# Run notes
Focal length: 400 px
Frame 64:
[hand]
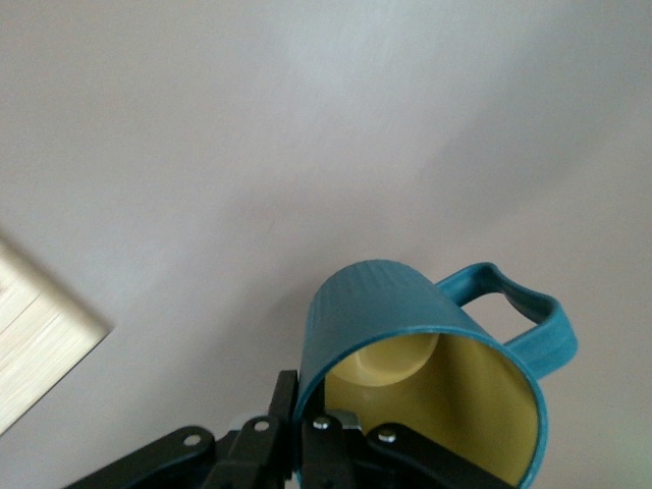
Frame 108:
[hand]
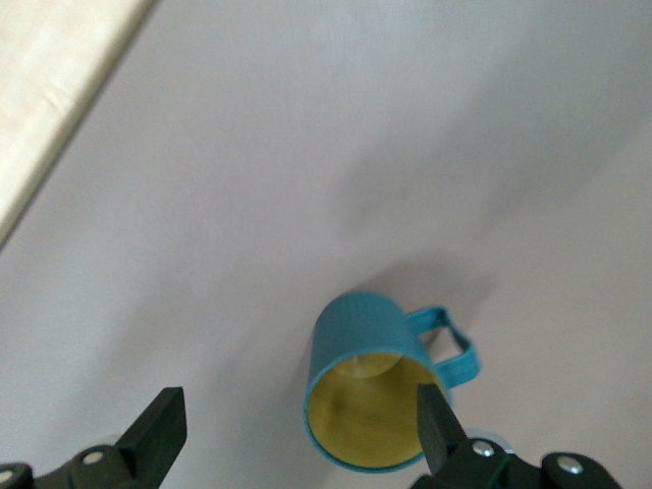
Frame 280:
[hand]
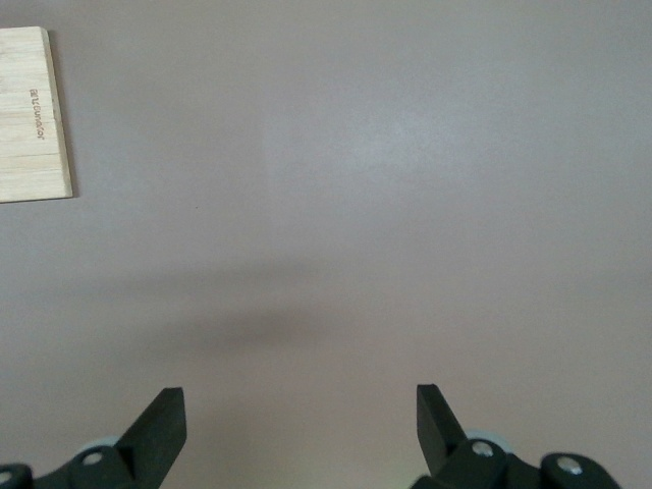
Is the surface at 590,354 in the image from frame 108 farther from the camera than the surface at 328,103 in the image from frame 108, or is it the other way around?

The surface at 590,354 in the image from frame 108.

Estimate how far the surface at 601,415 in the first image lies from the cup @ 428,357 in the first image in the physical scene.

0.312 metres.

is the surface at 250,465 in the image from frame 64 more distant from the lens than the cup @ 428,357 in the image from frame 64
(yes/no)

No.

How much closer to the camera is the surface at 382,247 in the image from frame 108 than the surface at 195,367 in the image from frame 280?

0.342 metres.

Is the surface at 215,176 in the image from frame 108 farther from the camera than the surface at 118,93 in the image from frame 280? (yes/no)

No.

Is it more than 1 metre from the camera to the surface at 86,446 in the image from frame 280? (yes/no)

No.

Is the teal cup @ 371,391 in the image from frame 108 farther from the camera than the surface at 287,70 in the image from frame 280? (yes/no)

No.

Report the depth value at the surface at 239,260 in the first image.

0.347 metres.

